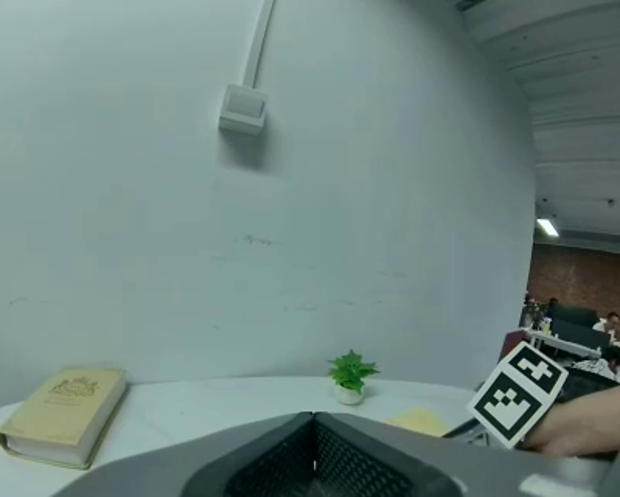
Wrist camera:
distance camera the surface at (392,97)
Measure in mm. I'd estimate 675 mm.
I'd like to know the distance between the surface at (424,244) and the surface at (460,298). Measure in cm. Around 36.4 cm, point to point.
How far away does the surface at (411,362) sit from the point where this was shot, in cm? The surface at (411,362) sits about 75.1 cm away.
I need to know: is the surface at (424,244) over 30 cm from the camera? Yes
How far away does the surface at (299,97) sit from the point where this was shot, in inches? About 21.3 in.
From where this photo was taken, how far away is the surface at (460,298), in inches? Close to 34.7 in.
